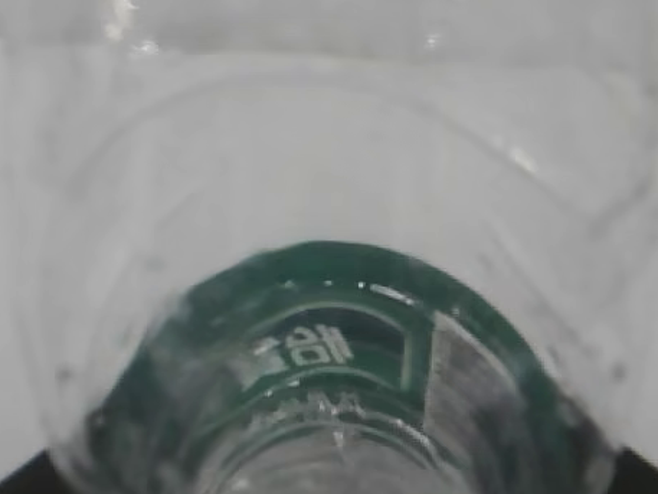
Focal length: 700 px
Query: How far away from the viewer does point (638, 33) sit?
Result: Its depth is about 13.6 inches.
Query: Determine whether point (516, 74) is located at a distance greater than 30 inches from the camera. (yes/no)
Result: no
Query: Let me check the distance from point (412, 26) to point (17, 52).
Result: ~7.4 inches
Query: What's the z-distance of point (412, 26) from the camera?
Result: Its depth is about 13.6 inches.
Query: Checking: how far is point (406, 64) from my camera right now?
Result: Point (406, 64) sits about 13.7 inches away.
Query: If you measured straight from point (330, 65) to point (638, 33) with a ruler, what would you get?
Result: It's about 6.0 inches.
